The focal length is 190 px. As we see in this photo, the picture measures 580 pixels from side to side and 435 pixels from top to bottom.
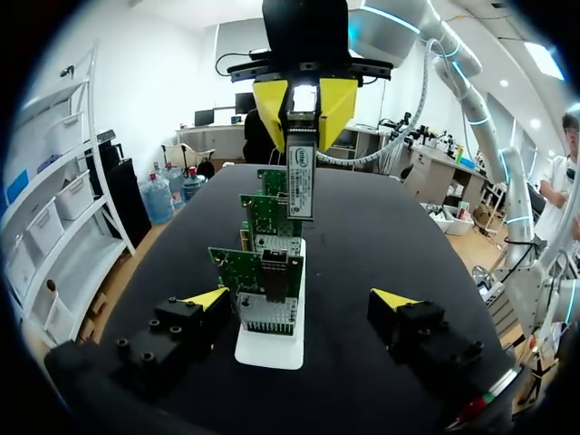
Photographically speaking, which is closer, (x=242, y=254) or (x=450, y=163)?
(x=242, y=254)

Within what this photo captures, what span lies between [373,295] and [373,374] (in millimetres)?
158

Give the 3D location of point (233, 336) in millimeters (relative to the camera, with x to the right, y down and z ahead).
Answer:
(-82, 144, 197)

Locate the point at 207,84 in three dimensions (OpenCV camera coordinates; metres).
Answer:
(-1.539, -2.290, 2.301)

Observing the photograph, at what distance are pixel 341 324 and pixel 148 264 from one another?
0.343 metres

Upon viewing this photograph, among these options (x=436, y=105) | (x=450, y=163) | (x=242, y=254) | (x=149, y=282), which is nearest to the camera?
(x=242, y=254)

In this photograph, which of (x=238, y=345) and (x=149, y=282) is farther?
(x=149, y=282)

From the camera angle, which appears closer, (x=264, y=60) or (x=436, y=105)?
(x=264, y=60)

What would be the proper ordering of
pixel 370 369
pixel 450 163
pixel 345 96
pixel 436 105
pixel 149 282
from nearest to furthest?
pixel 345 96 < pixel 370 369 < pixel 149 282 < pixel 450 163 < pixel 436 105

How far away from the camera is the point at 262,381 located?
0.154 m

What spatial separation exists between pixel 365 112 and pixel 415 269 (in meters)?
2.927

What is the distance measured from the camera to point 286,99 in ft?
0.348

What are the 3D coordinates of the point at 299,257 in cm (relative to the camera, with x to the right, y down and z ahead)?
(0.0, 2.3, 12.2)

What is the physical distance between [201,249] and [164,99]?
8.852 feet

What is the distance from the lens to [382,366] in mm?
168

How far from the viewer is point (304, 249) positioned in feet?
1.100

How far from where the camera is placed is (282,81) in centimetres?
11.0

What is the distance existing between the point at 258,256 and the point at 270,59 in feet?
0.513

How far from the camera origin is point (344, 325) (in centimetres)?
22.1

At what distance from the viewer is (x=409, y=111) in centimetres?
233.7

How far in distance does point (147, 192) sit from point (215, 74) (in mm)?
2304

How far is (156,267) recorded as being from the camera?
26.3 cm

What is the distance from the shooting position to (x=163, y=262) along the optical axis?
276 mm
